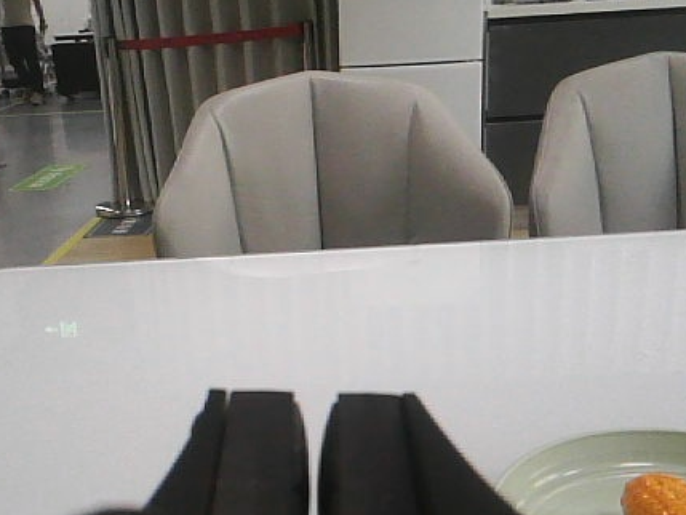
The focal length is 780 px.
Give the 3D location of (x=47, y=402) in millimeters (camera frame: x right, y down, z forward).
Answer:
(-221, 108, 579)

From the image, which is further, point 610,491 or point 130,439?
point 130,439

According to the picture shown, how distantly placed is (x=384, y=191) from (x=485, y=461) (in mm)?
715

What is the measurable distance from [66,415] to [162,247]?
1.657 feet

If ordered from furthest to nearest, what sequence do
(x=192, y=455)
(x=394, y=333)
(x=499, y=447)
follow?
(x=394, y=333) > (x=499, y=447) > (x=192, y=455)

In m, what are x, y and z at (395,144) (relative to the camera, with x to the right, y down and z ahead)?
(0.077, -0.165, 1.151)

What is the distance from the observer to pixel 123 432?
20.99 inches

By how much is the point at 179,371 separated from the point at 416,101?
2.215 ft

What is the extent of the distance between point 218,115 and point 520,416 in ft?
2.473

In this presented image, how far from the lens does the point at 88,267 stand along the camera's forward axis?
2.887 ft

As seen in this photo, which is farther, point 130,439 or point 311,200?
point 311,200

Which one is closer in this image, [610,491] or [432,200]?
[610,491]

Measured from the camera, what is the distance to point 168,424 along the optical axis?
0.540 m

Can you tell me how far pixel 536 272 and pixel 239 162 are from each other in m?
0.509

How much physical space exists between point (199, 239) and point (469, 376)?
578mm

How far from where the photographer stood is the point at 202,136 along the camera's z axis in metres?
1.120

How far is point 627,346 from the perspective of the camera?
62.1 cm

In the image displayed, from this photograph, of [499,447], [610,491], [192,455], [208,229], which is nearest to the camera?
[192,455]

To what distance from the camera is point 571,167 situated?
1.135 meters

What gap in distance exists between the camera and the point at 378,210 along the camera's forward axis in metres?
1.161

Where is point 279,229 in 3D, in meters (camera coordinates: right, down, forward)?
(-0.095, -0.042, 1.160)

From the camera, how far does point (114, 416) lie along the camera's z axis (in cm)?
55.3

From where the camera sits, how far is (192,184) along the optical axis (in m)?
1.075
